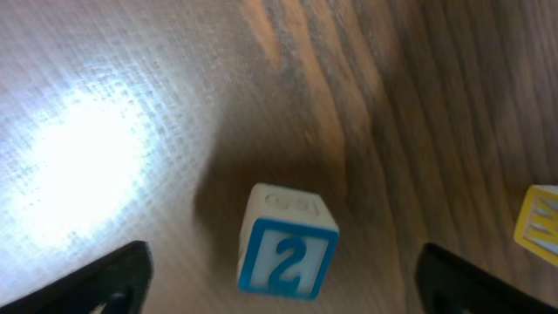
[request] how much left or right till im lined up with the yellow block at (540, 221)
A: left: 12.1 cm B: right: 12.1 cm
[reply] B
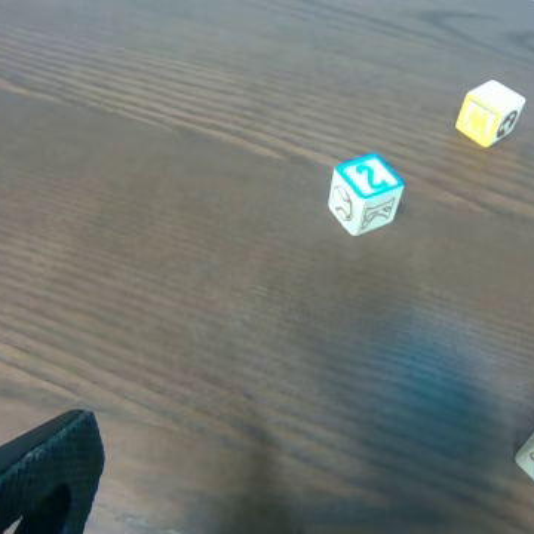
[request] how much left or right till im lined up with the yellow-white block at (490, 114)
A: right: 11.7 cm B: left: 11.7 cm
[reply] A
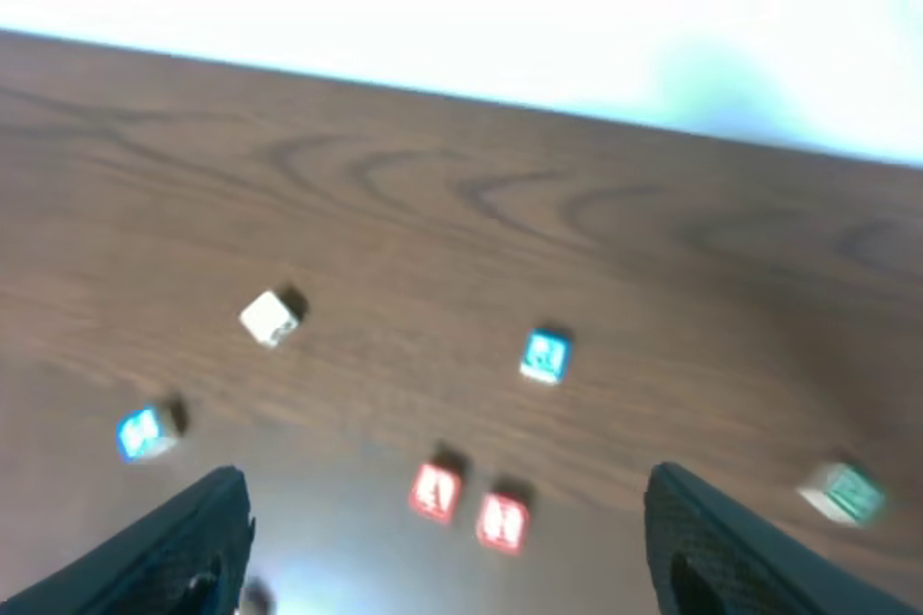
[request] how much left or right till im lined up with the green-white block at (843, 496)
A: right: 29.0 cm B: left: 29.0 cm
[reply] A
